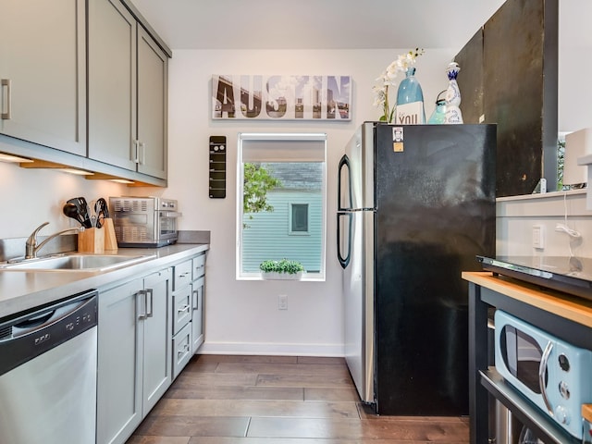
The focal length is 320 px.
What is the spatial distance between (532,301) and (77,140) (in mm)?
1952

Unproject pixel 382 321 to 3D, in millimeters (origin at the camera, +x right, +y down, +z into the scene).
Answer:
(495, 570, 1855)

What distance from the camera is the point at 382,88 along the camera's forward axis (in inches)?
85.5

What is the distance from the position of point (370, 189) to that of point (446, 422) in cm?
138

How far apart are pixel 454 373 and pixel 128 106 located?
2542 millimetres

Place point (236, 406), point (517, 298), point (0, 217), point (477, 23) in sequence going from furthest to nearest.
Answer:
point (477, 23) → point (236, 406) → point (0, 217) → point (517, 298)

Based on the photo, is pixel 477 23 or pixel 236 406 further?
pixel 477 23

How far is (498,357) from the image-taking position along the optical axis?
1.13m

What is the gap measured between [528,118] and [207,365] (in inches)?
104

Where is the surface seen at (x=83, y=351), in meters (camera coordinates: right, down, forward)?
(-0.75, 0.46, 1.14)

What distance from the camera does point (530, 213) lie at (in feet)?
5.43

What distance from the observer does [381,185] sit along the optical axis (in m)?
1.84

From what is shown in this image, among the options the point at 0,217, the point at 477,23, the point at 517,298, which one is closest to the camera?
the point at 517,298

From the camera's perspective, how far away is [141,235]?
7.58 feet

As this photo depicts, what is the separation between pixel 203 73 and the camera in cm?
272

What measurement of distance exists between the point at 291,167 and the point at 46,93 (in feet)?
5.88

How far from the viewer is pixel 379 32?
254cm

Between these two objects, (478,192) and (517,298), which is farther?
(478,192)

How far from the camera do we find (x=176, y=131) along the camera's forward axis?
107 inches

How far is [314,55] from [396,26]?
0.67 meters

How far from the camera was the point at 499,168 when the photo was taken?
6.53ft

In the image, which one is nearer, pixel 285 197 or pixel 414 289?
pixel 414 289

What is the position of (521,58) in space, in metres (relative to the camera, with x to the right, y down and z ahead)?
(1.23, -0.89, 1.77)
